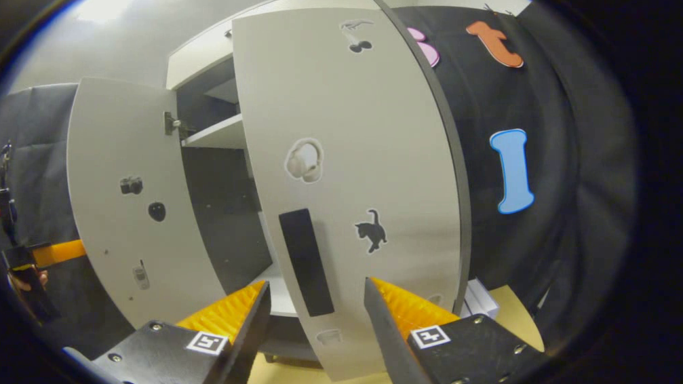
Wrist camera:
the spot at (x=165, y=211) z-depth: 312 mm
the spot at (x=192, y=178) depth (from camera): 406 mm
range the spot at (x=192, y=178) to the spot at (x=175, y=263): 219 mm
